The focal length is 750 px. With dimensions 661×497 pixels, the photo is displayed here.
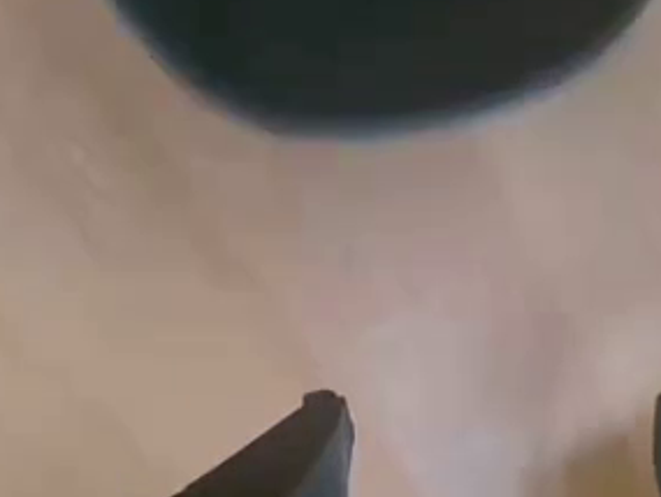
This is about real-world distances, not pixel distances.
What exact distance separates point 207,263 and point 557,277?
2.63 inches

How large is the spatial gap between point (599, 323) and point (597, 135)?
4.0 cm

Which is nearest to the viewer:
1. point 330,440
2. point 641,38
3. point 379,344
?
point 330,440

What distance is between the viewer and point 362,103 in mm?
130

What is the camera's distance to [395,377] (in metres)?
0.156

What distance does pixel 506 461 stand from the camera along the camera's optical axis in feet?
0.540

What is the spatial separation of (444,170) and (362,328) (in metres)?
0.037

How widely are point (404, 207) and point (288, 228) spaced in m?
0.022

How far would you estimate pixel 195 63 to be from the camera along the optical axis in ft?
0.426

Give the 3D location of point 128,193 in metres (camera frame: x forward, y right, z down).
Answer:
(0.142, -0.035, -0.009)

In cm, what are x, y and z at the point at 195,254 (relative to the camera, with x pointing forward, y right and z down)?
(14.6, -2.4, 0.1)

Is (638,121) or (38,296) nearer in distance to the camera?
(638,121)

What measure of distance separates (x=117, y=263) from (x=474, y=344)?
0.070 metres

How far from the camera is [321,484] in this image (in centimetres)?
7.9

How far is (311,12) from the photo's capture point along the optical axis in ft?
0.407

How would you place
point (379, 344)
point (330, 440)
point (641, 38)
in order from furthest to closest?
point (379, 344) > point (641, 38) > point (330, 440)

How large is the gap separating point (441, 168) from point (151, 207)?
0.172ft

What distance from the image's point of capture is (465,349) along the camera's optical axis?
5.95 inches

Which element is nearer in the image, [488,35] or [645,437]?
[488,35]

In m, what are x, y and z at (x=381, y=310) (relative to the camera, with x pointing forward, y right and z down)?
(0.149, 0.010, 0.012)

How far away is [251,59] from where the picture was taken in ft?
0.422

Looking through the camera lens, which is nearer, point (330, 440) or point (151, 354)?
point (330, 440)

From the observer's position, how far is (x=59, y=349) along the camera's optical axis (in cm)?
15.9
